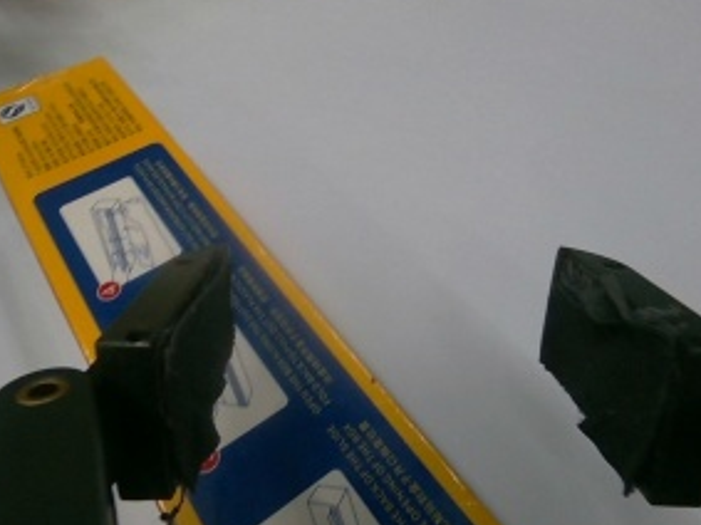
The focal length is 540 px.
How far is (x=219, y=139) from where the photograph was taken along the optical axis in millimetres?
254

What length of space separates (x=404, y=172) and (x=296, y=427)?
0.408 feet

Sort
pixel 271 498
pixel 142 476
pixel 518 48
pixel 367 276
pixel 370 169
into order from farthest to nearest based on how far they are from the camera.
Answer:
pixel 518 48
pixel 370 169
pixel 367 276
pixel 271 498
pixel 142 476

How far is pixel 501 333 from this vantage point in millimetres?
192

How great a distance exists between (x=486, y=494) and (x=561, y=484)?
2.3cm

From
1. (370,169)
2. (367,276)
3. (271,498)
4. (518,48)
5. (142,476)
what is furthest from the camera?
(518,48)

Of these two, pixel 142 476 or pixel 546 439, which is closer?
pixel 142 476

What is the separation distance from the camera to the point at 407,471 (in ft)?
0.529

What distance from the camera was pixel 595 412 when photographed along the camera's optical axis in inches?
3.34

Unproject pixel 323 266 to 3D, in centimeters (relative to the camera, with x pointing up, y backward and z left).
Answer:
(-0.1, -21.0, 1.1)

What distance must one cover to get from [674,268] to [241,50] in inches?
9.44

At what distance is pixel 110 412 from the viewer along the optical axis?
0.233ft

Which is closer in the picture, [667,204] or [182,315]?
[182,315]

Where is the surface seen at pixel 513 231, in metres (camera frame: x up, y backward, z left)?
(0.013, -0.220, -0.066)

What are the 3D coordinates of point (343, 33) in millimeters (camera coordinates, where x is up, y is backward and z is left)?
(133, -311, 5)

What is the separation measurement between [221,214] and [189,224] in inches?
0.52

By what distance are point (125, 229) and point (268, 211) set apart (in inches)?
2.27

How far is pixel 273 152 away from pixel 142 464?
0.193 m

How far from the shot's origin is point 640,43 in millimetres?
304

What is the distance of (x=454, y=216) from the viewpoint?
22.5 cm

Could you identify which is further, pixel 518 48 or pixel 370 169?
pixel 518 48

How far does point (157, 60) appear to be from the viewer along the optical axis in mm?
294

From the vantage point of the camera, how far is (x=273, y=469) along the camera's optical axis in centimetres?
16.1
